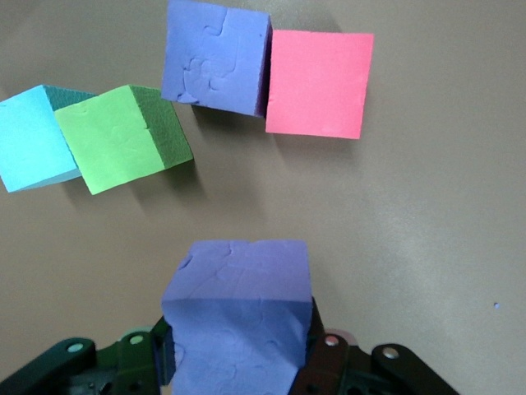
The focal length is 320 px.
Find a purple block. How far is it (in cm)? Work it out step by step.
Position in the image: (238, 295)
Endpoints: (165, 317), (310, 317)
Size in pixels = 310 - 165 = 145 px
Physical size ~ 5.6 cm
Distance from the camera = focal length * physical size / size in pixels = 320 * 5.6 / 145 = 12.4 cm
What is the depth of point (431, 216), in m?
0.263
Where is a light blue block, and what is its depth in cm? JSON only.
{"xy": [37, 160], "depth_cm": 22.3}
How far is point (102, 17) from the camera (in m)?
0.252
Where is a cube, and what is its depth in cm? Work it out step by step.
Position in the image: (318, 69)
Endpoints: (315, 135), (323, 32)
Size in pixels = sqrt((323 - 315)**2 + (135 - 32)**2) = 103 px
Physical size ~ 5.9 cm
Distance from the camera = focal length * physical size / size in pixels = 320 * 5.9 / 103 = 18.3 cm
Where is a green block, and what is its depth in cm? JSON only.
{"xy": [123, 133], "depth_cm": 21.1}
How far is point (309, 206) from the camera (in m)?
0.271
